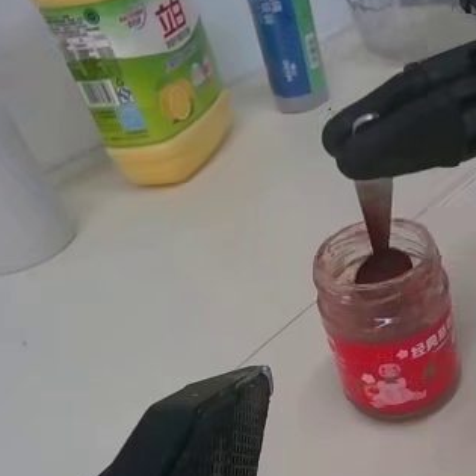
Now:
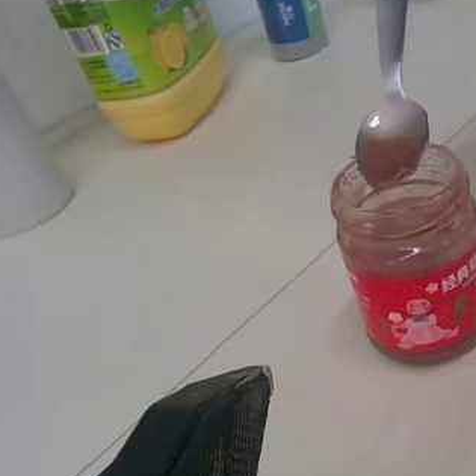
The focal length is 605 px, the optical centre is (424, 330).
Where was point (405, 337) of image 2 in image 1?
[377, 397]
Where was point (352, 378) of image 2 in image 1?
[327, 432]
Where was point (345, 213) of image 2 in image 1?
[325, 284]
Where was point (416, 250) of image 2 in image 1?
[388, 320]
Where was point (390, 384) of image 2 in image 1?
[362, 440]
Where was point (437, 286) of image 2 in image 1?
[407, 353]
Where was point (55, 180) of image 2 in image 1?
[58, 222]
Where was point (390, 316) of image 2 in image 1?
[364, 377]
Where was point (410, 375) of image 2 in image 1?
[381, 432]
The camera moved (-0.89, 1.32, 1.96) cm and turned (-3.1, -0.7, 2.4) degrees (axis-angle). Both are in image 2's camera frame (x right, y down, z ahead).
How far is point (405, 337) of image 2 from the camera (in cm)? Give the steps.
In image 1: (377, 397)
Lens distortion: small
With the camera's turn undone = (377, 397) rotated by (3.1, 0.7, -2.4) degrees = (387, 366)
Shift in y = 366 - 337 = 29 px
Pixels from centre = 366 - 330 = 36 px
Depth = (focal length · move down - pixels from centre · move ahead) / shift = (605 · 1.32 - 36 · 1.96) / 29 = (798.6 - 70.56) / 29 = 728.04 / 29 = 25.1 cm
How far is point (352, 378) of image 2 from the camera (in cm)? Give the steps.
In image 1: (327, 432)
Lens distortion: small
With the camera's turn undone = (327, 432) rotated by (3.1, 0.7, -2.4) degrees = (339, 402)
Shift in y = 402 - 378 = 24 px
Pixels from centre = 402 - 330 = 72 px
Depth = (focal length · move down - pixels from centre · move ahead) / shift = (605 · 1.32 - 72 · 1.96) / 24 = (798.6 - 141.12) / 24 = 657.48 / 24 = 27.4 cm
